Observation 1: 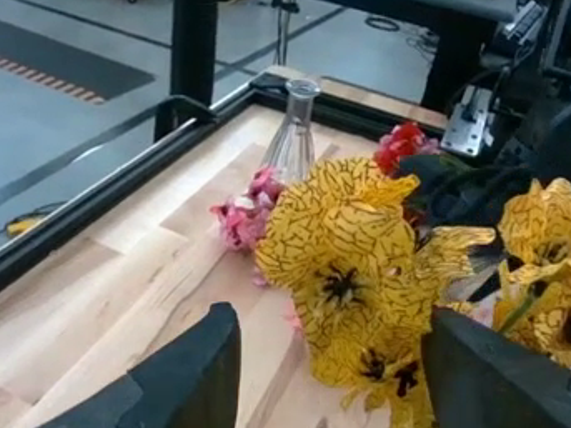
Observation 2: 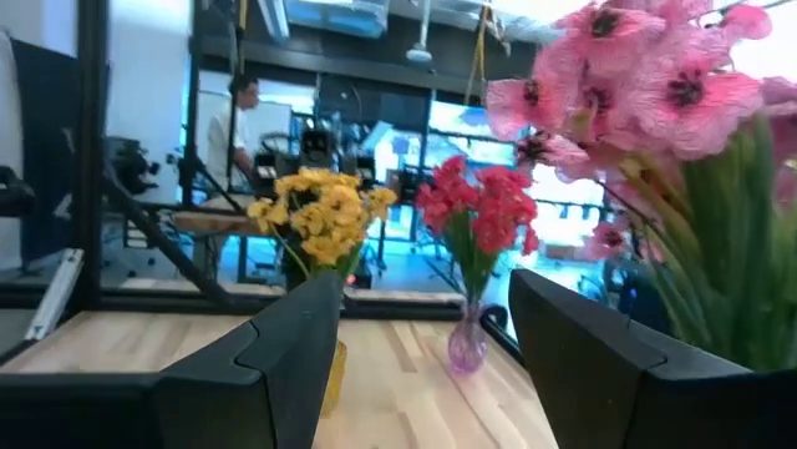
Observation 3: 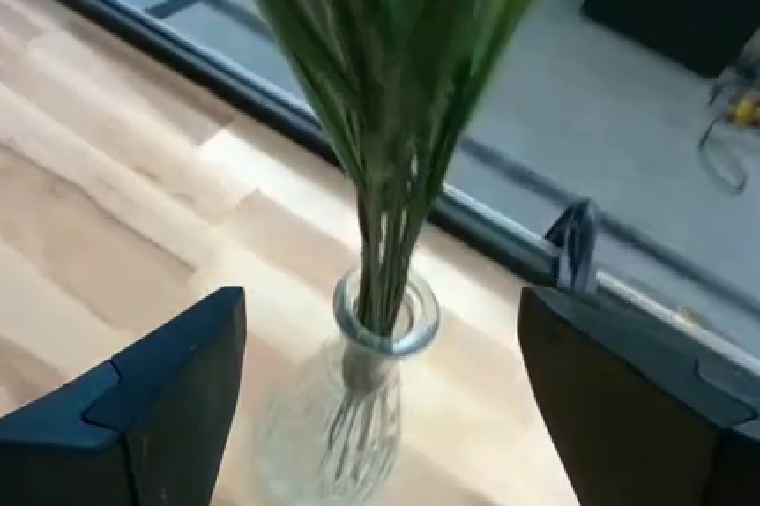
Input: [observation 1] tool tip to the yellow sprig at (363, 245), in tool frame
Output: right by 0.006 m; up by 0.015 m; forward by 0.006 m
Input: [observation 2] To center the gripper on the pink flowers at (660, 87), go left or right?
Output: right
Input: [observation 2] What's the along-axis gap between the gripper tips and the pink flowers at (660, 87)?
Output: 0.051 m
